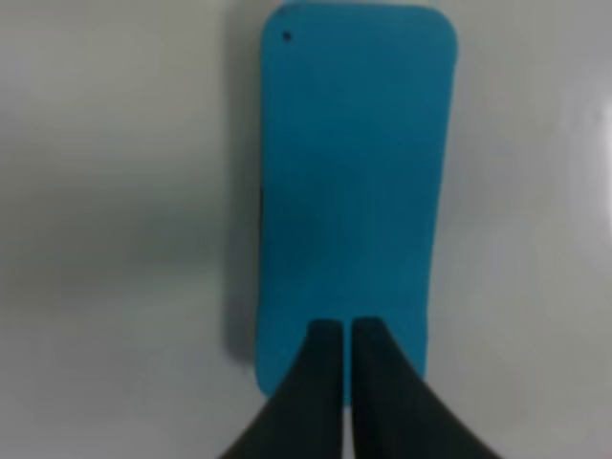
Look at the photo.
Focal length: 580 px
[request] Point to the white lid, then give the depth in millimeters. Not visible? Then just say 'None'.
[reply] None
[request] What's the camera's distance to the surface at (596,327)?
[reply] About 171 mm.
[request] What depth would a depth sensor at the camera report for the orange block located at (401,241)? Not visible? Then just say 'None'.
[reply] None
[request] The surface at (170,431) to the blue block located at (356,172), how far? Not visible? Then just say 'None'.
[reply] About 95 mm.
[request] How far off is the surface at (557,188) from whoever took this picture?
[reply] About 155 mm.
